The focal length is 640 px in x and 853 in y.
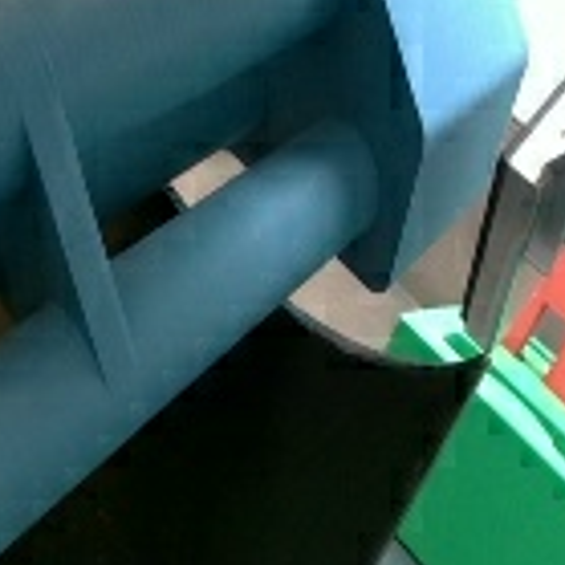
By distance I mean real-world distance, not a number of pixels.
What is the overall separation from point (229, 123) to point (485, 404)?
0.399 ft

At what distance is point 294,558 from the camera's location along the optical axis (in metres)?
0.115

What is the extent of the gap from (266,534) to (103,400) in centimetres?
4.6

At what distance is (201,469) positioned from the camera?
0.124m

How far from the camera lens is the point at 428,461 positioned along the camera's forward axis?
0.107m

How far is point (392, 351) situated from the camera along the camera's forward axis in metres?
0.224

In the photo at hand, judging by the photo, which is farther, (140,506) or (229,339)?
(140,506)

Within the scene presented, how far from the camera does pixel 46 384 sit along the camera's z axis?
0.264 ft

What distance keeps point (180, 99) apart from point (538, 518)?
0.539 feet

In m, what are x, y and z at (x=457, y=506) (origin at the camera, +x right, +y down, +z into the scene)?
(0.059, 0.057, 0.212)

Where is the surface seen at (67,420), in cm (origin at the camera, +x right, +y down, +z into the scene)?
(-2.7, 1.3, 8.1)

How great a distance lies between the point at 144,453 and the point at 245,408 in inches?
0.99

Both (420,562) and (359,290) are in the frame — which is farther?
(359,290)

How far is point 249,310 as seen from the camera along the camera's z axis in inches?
3.98

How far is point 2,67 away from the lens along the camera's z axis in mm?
73

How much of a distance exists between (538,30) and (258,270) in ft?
1.788

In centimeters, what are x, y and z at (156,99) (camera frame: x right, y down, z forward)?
(-1.7, -1.9, 8.9)

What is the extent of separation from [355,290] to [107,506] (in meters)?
0.318

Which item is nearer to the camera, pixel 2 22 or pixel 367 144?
pixel 2 22

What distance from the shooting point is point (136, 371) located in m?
0.087

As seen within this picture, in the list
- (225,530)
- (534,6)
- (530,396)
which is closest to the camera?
(225,530)

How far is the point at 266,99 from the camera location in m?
0.139

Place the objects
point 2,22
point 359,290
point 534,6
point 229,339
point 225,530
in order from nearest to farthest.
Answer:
point 2,22 → point 229,339 → point 225,530 → point 359,290 → point 534,6
